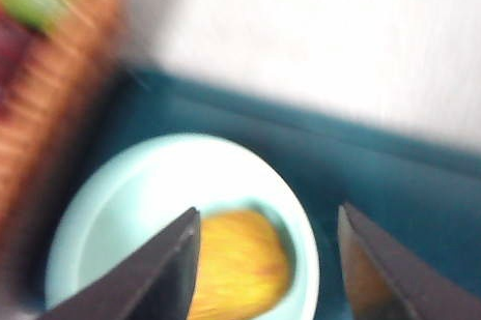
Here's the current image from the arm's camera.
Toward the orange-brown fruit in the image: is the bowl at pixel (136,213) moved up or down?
Down.
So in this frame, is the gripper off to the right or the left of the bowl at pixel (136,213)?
Right.
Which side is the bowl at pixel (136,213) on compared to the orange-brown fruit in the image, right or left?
Left.
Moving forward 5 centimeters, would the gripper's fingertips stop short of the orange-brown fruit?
Yes.
